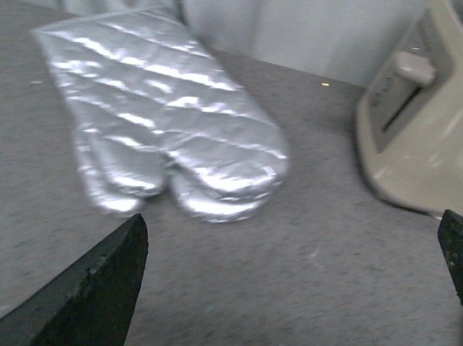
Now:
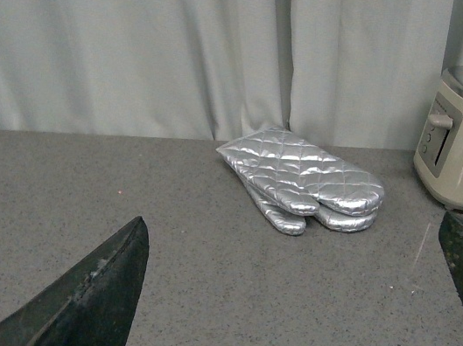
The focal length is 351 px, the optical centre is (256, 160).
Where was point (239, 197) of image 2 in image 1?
[57, 125]
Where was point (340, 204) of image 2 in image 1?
[207, 180]
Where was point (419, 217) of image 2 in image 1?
[335, 206]
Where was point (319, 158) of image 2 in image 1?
[208, 81]
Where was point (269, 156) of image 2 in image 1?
[125, 62]
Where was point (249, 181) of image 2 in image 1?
[67, 105]
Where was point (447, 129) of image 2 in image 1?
[418, 86]
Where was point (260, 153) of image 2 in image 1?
[112, 53]
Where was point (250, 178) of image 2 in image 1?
[70, 101]
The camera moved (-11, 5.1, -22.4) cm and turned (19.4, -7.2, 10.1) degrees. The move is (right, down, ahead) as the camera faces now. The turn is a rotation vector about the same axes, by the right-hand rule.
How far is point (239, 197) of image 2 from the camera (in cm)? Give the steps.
Match in image 1: (57, 125)
Lens distortion: small
With the camera's turn undone = (57, 125) rotated by (-19.4, 7.2, -10.1) degrees = (113, 275)
Shift in x = 113 - 239 = -126 px
Pixels from centre = 113 - 256 = -143 px
Depth = (focal length * move right - pixels from centre * move ahead) / shift = (351 * (-11) - (-143) * (-22.4)) / (-126) = (-3861 - 3203.2) / (-126) = -7064.2 / (-126) = 56.1 cm
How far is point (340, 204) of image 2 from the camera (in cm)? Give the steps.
Match in image 1: (207, 180)
Lens distortion: small
With the camera's turn undone = (207, 180) rotated by (-19.4, 7.2, -10.1) degrees = (265, 310)
Shift in y = 310 - 204 = 106 px
Pixels from centre = 310 - 160 = 150 px
Depth = (focal length * move down - pixels from centre * move ahead) / shift = (351 * 5.1 - 150 * (-22.4)) / 106 = (1790.1 - (-3360)) / 106 = 5150.1 / 106 = 48.6 cm
